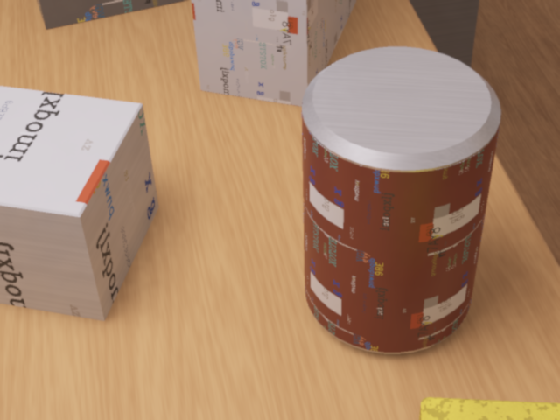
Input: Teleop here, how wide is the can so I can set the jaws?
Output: About 7.1cm.
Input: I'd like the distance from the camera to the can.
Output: About 34.3cm.
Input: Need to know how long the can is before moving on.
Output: About 12.6cm.
